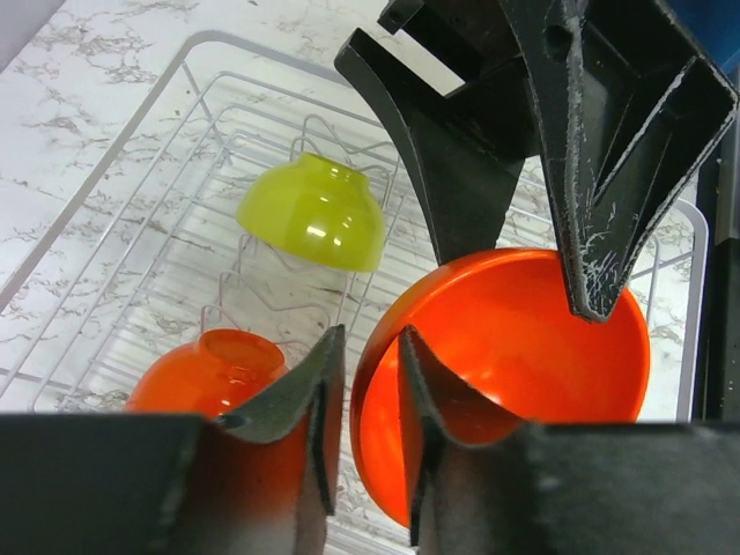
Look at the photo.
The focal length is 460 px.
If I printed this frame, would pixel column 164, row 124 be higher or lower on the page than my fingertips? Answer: higher
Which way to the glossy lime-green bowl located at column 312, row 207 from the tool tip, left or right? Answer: left
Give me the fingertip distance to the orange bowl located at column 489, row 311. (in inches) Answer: 2.1 inches
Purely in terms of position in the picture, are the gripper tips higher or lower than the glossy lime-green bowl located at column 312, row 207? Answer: lower
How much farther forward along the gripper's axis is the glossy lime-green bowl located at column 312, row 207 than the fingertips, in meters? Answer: 0.145 meters
